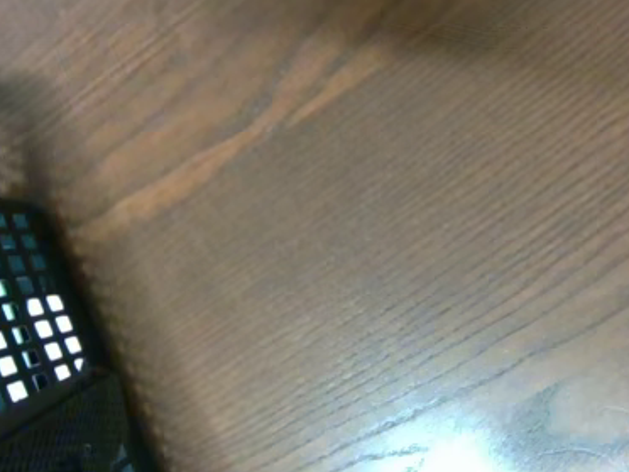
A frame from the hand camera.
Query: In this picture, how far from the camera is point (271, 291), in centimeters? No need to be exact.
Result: 30 cm
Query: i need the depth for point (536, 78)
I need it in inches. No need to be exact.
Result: 10 in
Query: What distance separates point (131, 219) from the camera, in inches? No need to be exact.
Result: 13 in
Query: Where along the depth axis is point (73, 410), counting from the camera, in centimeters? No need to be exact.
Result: 9 cm
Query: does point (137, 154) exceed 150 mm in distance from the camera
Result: yes
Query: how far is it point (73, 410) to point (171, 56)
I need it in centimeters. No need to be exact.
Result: 26 cm
